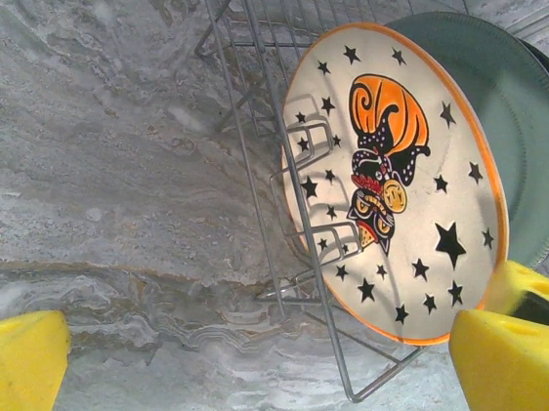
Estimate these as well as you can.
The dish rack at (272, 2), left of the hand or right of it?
right
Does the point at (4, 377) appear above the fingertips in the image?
no
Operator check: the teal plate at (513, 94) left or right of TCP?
right
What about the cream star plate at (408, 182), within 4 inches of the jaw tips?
no
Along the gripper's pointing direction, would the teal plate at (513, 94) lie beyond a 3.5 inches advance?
yes
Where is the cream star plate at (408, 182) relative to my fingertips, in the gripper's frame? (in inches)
right by 3.5 / down by 0.9 / forward by 5.4
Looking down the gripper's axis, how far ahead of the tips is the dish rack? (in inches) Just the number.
16.1
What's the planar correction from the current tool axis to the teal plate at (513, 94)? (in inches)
right by 6.1 / up by 0.9
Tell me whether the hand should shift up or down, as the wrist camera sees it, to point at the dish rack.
up
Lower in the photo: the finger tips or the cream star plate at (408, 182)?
the finger tips
